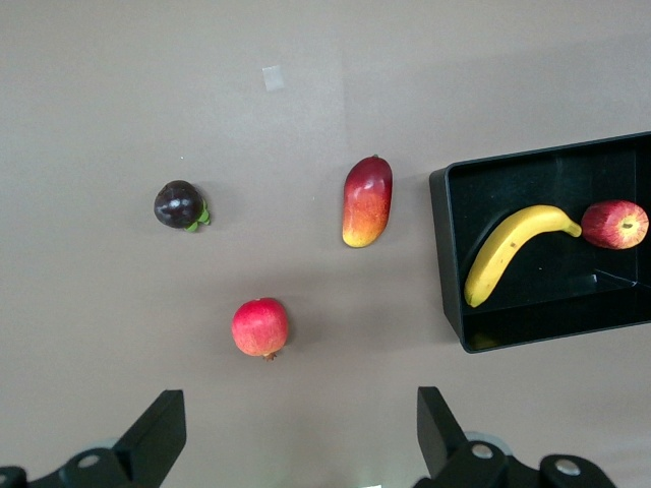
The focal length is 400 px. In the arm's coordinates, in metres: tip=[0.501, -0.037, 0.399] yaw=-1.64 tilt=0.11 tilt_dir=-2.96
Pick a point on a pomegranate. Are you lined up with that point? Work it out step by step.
Pomegranate: pixel (259, 326)
Where the gripper would land: (313, 238)
Offset right in the picture ≈ -0.074 m
Offset up in the picture ≈ -0.107 m
Picture right, in the arm's axes = (cos(yaw), sin(yaw)) = (cos(-1.64), sin(-1.64)) = (-0.069, -0.998)
Picture up, in the arm's axes = (-sin(yaw), cos(yaw)) = (0.998, -0.069)
Move = offset right · picture right + offset up · picture up = -0.074 · (-0.069, -0.998) + (-0.107) · (0.998, -0.069) = (-0.102, 0.081) m
Goal = tip + move = (0.501, -0.037) + (-0.102, 0.081) = (0.399, 0.044) m
Length of the move = √((-0.102)² + 0.081²) = 0.130 m
Lined up (within 0.02 m)? 0.130 ≥ 0.02, so no
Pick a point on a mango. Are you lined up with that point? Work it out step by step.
Mango: pixel (367, 201)
Where the gripper would land: (313, 238)
Offset right in the picture ≈ 0.070 m
Offset up in the picture ≈ 0.054 m
Picture right, in the arm's axes = (cos(yaw), sin(yaw)) = (cos(-1.64), sin(-1.64)) = (-0.069, -0.998)
Picture up, in the arm's axes = (-sin(yaw), cos(yaw)) = (0.998, -0.069)
Move = offset right · picture right + offset up · picture up = 0.070 · (-0.069, -0.998) + 0.054 · (0.998, -0.069) = (0.049, -0.074) m
Goal = tip + move = (0.501, -0.037) + (0.049, -0.074) = (0.550, -0.111) m
Length of the move = √(0.049² + (-0.074)²) = 0.089 m
Lined up (within 0.02 m)? 0.089 ≥ 0.02, so no
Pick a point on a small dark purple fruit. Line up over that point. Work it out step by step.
Small dark purple fruit: pixel (180, 204)
Where the gripper would land: (313, 238)
Offset right in the picture ≈ -0.167 m
Offset up in the picture ≈ 0.056 m
Picture right, in the arm's axes = (cos(yaw), sin(yaw)) = (cos(-1.64), sin(-1.64)) = (-0.069, -0.998)
Picture up, in the arm's axes = (-sin(yaw), cos(yaw)) = (0.998, -0.069)
Move = offset right · picture right + offset up · picture up = -0.167 · (-0.069, -0.998) + 0.056 · (0.998, -0.069) = (0.067, 0.163) m
Goal = tip + move = (0.501, -0.037) + (0.067, 0.163) = (0.568, 0.126) m
Length of the move = √(0.067² + 0.163²) = 0.176 m
Lined up before the move (within 0.02 m)? 0.176 ≥ 0.02, so no
